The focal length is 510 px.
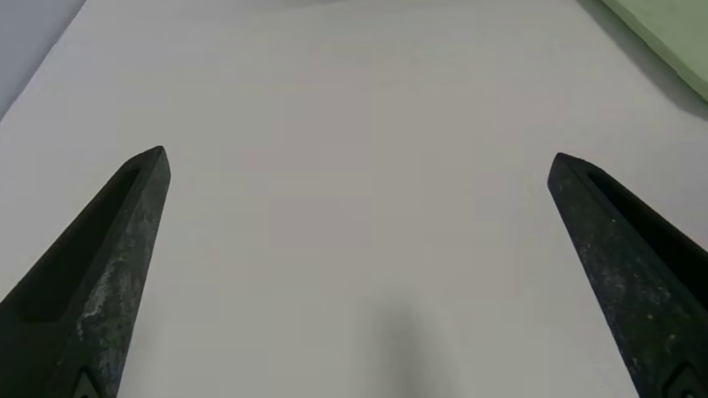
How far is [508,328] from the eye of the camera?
7.61 inches

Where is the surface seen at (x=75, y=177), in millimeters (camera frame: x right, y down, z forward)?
(-165, -12, 292)

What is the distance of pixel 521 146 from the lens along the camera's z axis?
261mm

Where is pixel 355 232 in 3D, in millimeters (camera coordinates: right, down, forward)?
(0, 15, 235)

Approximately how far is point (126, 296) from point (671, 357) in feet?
0.298

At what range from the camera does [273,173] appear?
0.272 metres

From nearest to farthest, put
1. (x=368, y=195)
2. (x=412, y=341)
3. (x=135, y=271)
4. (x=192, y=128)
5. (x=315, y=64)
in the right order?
(x=135, y=271), (x=412, y=341), (x=368, y=195), (x=192, y=128), (x=315, y=64)

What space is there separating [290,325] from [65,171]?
0.188 meters

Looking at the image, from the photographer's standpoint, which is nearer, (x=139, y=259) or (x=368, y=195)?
(x=139, y=259)

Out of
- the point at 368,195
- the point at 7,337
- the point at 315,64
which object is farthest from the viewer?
the point at 315,64

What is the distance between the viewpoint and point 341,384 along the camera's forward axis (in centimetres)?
18.6

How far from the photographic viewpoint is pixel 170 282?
0.228 m

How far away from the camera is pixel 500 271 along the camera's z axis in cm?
21.1

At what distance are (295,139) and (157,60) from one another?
0.167 metres

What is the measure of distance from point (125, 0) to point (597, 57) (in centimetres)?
42.0

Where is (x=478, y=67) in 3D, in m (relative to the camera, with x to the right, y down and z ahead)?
(0.075, -0.080, 0.315)

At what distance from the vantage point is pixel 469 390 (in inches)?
7.04

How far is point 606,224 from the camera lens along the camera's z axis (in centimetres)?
10.2

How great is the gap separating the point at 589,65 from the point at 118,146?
287 millimetres

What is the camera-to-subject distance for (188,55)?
0.381 m

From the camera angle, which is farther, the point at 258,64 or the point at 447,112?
the point at 258,64

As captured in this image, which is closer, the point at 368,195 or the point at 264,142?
the point at 368,195

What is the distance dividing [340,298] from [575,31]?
0.238 m
